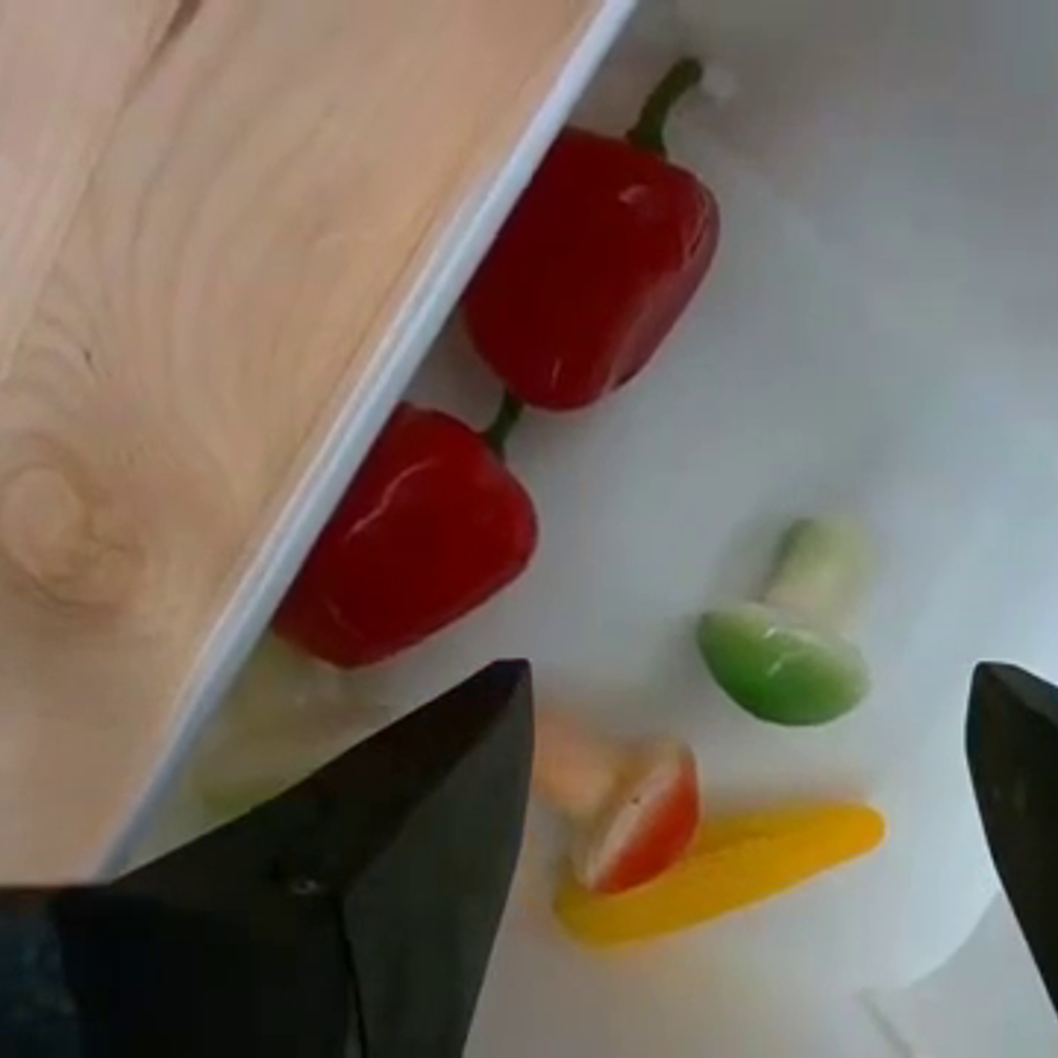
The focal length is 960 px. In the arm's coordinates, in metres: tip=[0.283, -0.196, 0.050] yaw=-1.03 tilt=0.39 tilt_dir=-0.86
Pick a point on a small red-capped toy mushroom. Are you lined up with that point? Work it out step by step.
Small red-capped toy mushroom: pixel (621, 789)
Going straight down, the gripper lands at: (571, 568)
Offset right in the image: about 0.008 m
Offset up in the image: about -0.041 m
Image right, in the arm's axes = (cos(yaw), sin(yaw)) = (cos(-1.03), sin(-1.03)) = (0.515, -0.857)
Image up, in the arm's axes = (-sin(yaw), cos(yaw)) = (0.857, 0.515)
Move = offset right * image right + offset up * image up = 0.008 * (0.515, -0.857) + (-0.041) * (0.857, 0.515) = (-0.031, -0.028) m
Target = tip + move = (0.283, -0.196) + (-0.031, -0.028) = (0.252, -0.224) m
Length of the move = sqrt((-0.031)^2 + (-0.028)^2) = 0.042 m
Lined up (within 0.02 m)? 0.042 >= 0.02, so no
